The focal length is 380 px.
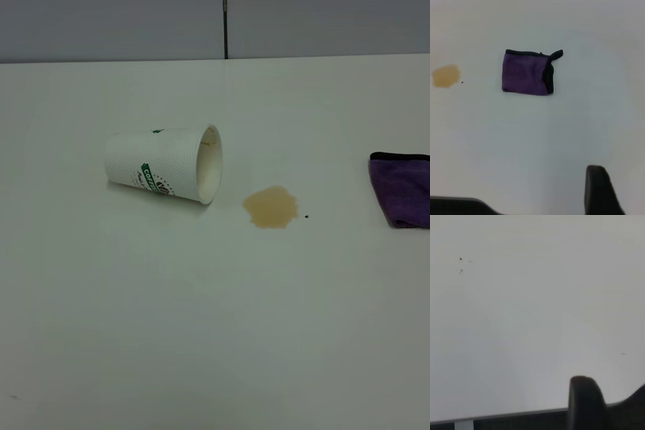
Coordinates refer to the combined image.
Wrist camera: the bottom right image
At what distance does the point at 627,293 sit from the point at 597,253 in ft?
0.253

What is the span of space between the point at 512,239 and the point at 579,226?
10.8 cm

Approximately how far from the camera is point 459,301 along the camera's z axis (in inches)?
21.03

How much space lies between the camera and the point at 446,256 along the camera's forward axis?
0.566 metres

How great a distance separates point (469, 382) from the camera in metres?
0.486

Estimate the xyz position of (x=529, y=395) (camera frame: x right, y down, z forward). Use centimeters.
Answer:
(-1.0, 9.3, 48.2)

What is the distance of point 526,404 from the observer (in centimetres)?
47.7

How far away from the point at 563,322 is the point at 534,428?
91.9 centimetres

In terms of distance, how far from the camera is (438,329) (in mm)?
515

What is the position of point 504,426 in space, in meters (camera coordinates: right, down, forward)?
(-0.118, 0.375, 1.359)

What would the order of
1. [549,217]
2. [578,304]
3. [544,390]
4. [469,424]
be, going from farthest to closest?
[469,424], [549,217], [578,304], [544,390]

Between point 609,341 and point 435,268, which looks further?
point 435,268

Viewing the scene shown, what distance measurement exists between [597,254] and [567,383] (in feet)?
0.673

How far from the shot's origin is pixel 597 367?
1.641 ft

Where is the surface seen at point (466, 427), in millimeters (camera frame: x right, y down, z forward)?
(-252, 373, 1327)

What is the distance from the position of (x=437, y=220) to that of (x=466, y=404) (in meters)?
0.302

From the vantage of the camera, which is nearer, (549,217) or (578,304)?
(578,304)

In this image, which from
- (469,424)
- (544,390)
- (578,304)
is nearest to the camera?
(544,390)

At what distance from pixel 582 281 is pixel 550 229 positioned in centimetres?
10.4

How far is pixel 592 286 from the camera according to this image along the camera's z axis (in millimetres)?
551

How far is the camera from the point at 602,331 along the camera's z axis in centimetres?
52.1

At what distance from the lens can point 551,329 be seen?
1.708ft

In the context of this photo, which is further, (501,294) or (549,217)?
(549,217)
